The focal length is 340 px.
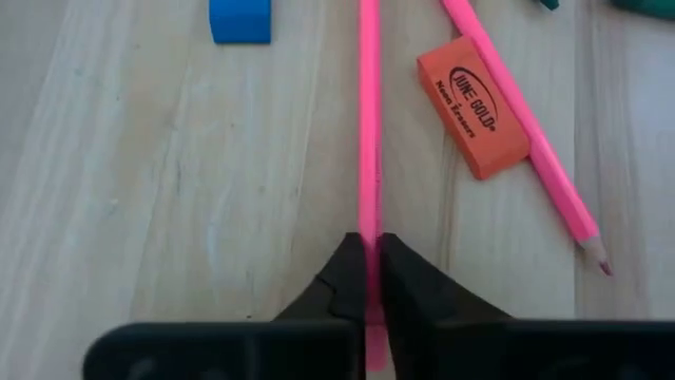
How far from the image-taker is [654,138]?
0.351ft

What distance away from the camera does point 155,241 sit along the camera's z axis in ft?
0.310

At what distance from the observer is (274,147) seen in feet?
0.323

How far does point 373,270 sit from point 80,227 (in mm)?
87

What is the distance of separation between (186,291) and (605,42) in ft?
0.495

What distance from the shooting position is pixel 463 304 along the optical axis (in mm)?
63

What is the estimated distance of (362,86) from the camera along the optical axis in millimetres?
93

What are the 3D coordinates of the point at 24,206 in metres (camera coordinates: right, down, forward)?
(-0.093, 0.004, 0.100)

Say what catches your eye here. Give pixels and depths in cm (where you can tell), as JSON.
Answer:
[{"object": "long pink pencil", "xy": [368, 116], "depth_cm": 9.2}, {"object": "orange eraser", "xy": [471, 94], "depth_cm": 9.7}, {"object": "blue eraser", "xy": [242, 19]}]

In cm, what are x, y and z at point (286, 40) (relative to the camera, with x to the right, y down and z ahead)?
(-1.6, -4.4, 9.8)

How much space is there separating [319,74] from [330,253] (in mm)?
51

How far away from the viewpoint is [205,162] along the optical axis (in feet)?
0.325

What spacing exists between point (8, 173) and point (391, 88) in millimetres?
116

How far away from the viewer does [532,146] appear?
0.309ft

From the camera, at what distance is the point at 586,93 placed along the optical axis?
108mm
